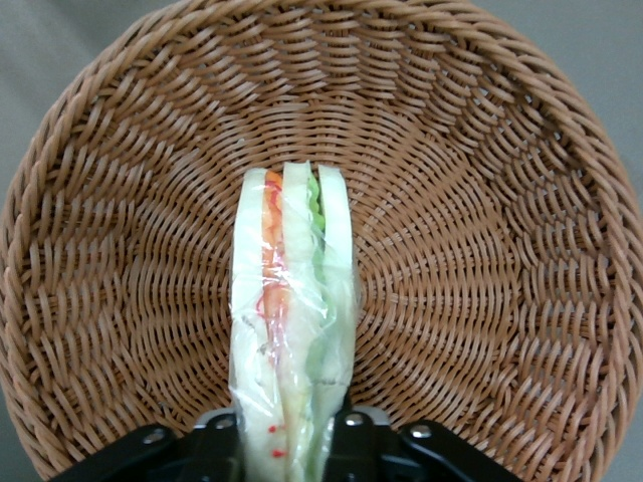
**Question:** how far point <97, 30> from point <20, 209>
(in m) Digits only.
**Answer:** 0.121

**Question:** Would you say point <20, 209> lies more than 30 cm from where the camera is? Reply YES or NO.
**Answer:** NO

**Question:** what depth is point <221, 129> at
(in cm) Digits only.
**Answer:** 21.3

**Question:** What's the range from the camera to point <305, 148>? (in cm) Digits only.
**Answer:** 21.0

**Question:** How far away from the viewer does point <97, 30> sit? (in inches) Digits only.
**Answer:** 8.9

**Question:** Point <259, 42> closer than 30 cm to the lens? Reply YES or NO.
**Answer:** YES

